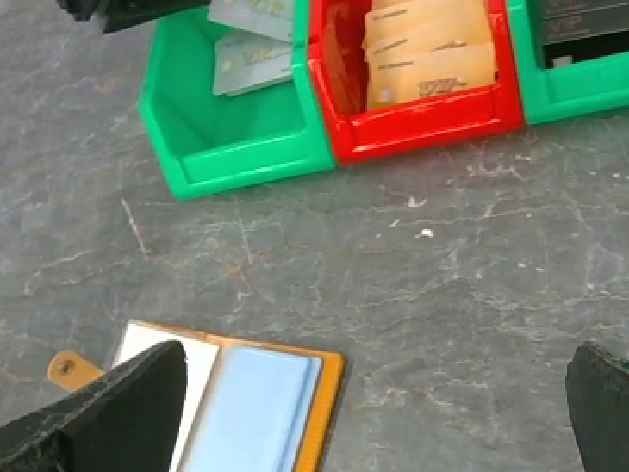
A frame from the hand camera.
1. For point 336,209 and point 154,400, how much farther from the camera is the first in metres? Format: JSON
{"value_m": 0.324}
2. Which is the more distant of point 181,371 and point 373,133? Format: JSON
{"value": "point 373,133"}
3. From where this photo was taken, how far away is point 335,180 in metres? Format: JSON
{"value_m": 0.468}
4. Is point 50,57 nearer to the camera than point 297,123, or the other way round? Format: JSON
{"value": "point 297,123"}
